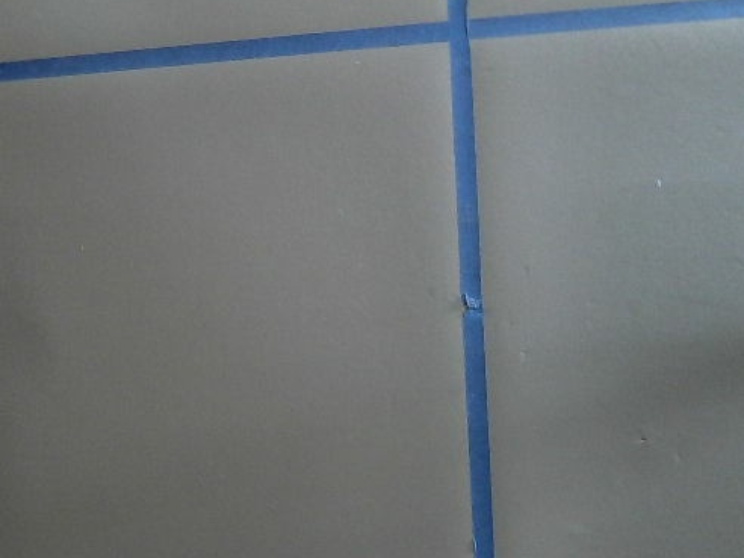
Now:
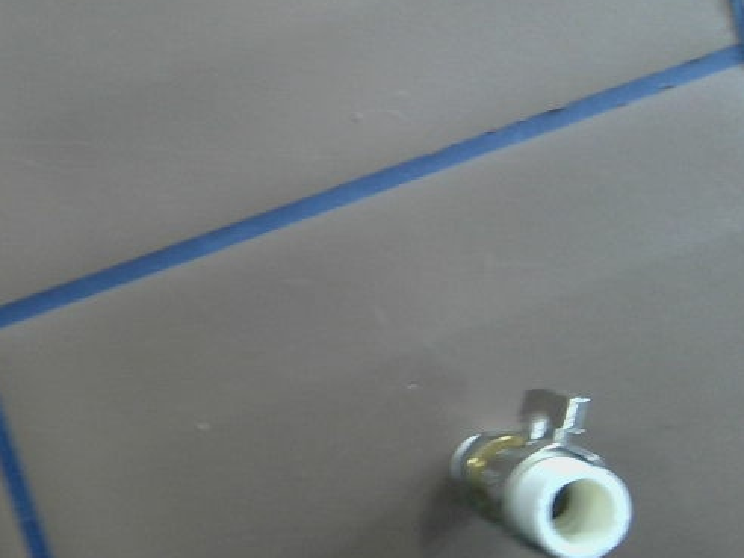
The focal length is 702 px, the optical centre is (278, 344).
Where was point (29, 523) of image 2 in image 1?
[469, 225]
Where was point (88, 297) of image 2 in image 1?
[588, 27]
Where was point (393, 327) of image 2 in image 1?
out of view
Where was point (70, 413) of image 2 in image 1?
[538, 133]
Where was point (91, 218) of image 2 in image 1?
out of view
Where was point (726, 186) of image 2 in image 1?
out of view
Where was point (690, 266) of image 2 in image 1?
out of view
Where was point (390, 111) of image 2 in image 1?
out of view
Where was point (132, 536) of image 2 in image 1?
[562, 263]
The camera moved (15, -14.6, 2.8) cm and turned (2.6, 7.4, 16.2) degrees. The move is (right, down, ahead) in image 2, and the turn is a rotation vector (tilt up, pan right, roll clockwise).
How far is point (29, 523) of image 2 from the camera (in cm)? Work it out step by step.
Same point in image 1: (469, 225)
Lens distortion: small
With the camera's turn undone = (469, 225) rotated by (-2.6, -7.4, -16.2) degrees = (340, 225)
Shift in x = 340 - 29 = 311 px
Pixels from centre = 340 - 278 = 62 px
Depth = (focal length * move right - pixels from centre * move ahead) / shift = (702 * 15 - 62 * 2.8) / 311 = (10530 - 173.6) / 311 = 10356.4 / 311 = 33.3 cm
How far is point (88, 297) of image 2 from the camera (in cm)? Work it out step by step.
Same point in image 1: (588, 27)
Lens distortion: small
With the camera's turn undone = (588, 27) rotated by (-2.6, -7.4, -16.2) degrees = (392, 19)
Shift in x = 392 - 88 = 304 px
Pixels from centre = 392 - 278 = 114 px
Depth = (focal length * move right - pixels from centre * move ahead) / shift = (702 * 15 - 114 * 2.8) / 304 = (10530 - 319.2) / 304 = 10210.8 / 304 = 33.6 cm
